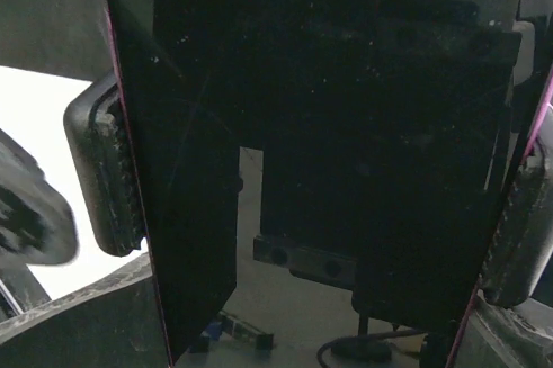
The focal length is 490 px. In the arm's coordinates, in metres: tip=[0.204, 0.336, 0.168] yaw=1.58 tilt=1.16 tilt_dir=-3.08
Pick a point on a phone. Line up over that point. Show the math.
Phone: pixel (340, 59)
Going straight down, the gripper lands at: (303, 257)
Gap right in the picture ≈ 0.016 m
Gap up in the picture ≈ 0.018 m
Picture right, in the arm's axes = (cos(yaw), sin(yaw)) = (cos(1.58), sin(1.58)) = (-0.009, 1.000)
Picture up, in the arm's axes = (-sin(yaw), cos(yaw)) = (-1.000, -0.009)
Move = gap right × picture right + gap up × picture up = 0.016 × (-0.009, 1.000) + 0.018 × (-1.000, -0.009) = (-0.018, 0.016) m
New position = tip + move = (0.204, 0.336) + (-0.018, 0.016) = (0.186, 0.352) m
Length of the move = √((-0.018)² + 0.016²) = 0.024 m
Already lined up (within 0.02 m)? 0.024 ≥ 0.02, so no
